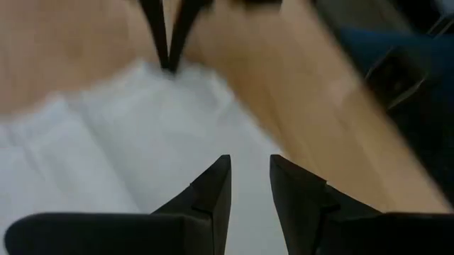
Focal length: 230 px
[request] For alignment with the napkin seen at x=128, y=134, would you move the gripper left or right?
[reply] left
